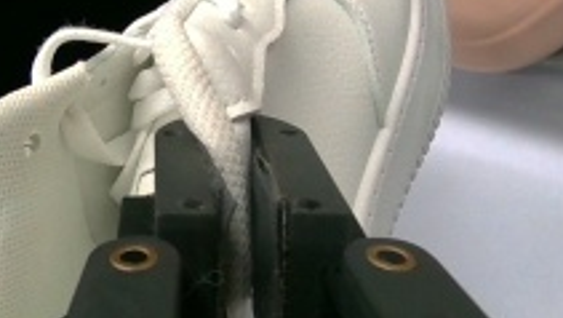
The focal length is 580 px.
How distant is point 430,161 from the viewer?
35.8 centimetres

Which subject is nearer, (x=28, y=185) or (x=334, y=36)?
(x=28, y=185)

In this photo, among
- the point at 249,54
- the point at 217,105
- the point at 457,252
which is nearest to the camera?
the point at 217,105

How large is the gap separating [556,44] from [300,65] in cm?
23.2

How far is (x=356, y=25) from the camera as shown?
0.524 feet

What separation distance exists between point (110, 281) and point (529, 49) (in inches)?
12.29

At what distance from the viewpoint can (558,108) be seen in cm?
33.1

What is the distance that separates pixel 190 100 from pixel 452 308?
2.32 inches

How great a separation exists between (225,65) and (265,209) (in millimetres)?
37

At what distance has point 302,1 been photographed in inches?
5.88

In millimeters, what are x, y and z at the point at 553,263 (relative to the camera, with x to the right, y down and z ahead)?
(122, 47, 295)

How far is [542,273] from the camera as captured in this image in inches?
11.60

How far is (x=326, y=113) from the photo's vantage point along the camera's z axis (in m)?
0.153

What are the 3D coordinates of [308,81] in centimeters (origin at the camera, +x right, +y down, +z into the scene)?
(0.6, -2.0, 14.8)

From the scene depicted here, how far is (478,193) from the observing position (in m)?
0.332

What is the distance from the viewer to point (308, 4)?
0.150m

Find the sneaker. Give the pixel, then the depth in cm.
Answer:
(278, 65), 14.1 cm
